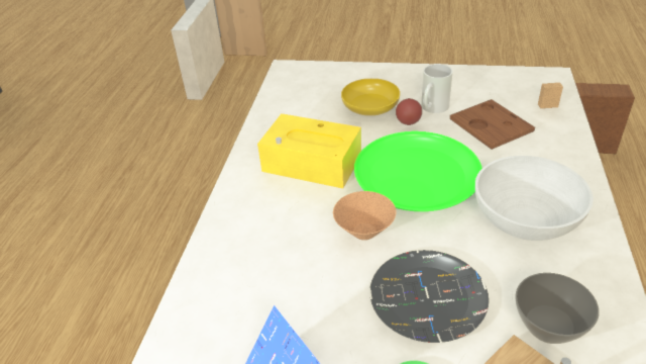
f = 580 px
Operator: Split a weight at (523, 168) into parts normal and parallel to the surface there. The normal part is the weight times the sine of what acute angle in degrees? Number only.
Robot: 21
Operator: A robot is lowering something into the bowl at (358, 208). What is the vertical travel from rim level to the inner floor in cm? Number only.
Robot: 5
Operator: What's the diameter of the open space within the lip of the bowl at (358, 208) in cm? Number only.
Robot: 11
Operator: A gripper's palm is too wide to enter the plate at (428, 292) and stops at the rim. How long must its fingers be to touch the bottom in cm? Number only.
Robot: 1
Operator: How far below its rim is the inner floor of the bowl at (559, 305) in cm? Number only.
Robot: 5
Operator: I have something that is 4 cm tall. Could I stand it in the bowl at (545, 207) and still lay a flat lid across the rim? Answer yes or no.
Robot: Yes
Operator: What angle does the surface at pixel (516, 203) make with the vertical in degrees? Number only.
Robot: 55
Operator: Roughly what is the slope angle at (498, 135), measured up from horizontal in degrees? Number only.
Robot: 1
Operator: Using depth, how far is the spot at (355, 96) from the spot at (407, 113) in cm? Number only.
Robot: 18
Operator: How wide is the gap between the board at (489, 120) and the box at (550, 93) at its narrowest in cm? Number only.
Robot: 8
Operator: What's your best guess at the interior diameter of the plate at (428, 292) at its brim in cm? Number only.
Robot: 19
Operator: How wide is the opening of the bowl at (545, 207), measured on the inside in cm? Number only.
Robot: 19
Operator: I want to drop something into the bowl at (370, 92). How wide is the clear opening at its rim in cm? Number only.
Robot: 14
